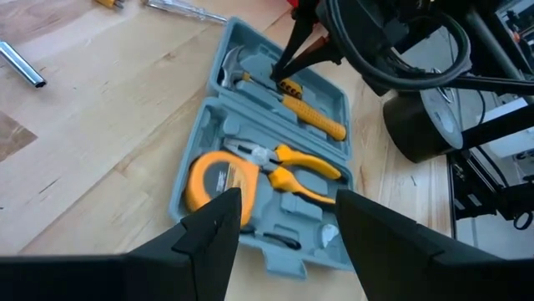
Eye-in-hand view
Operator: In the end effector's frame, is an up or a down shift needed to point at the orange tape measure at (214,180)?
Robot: down
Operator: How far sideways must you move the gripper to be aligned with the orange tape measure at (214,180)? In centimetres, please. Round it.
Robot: 6 left
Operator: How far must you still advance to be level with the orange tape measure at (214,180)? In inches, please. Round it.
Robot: 4
